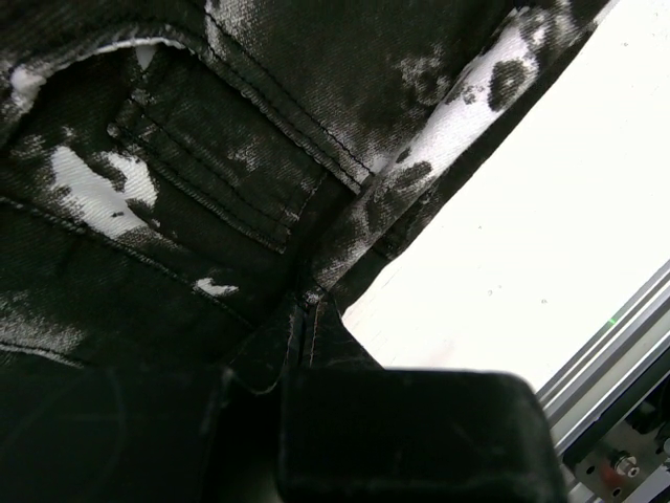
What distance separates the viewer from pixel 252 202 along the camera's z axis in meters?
0.126

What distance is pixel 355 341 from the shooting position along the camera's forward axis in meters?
0.097

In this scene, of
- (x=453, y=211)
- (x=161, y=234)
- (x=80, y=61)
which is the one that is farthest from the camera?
(x=453, y=211)

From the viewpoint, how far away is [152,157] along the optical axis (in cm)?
11.0

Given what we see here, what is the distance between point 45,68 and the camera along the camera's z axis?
9.2 cm

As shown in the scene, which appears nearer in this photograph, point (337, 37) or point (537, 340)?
point (337, 37)

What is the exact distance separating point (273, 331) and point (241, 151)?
0.053m

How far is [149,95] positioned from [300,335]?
7.2cm

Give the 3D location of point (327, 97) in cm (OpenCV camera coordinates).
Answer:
(0.0, -4.7, 12.3)

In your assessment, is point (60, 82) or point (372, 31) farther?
point (372, 31)

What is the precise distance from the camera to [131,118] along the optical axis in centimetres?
10.4

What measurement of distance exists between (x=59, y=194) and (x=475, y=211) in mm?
154

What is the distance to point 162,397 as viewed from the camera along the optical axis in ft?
0.108

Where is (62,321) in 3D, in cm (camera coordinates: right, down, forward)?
(-7.6, 1.9, 11.6)

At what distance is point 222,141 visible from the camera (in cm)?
11.7

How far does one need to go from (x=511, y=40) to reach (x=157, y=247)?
0.121 metres

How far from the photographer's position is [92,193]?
10.9 centimetres

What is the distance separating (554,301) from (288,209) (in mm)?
158

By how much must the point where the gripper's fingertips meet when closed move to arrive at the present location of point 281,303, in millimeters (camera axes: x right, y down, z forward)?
(-9, -2, -20)

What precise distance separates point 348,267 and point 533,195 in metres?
0.106

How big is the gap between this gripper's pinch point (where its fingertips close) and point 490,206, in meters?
0.092

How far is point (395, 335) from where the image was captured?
192 millimetres

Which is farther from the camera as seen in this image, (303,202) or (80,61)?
(303,202)

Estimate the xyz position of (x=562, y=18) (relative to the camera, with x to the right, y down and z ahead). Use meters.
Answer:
(0.069, -0.069, 0.118)

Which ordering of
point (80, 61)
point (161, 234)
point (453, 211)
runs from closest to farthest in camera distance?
point (80, 61), point (161, 234), point (453, 211)

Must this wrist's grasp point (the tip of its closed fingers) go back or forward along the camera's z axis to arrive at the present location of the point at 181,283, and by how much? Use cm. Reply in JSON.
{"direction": "back", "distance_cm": 2.5}

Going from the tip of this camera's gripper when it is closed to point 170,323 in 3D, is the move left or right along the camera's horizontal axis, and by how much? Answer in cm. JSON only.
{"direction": "left", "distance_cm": 4.3}
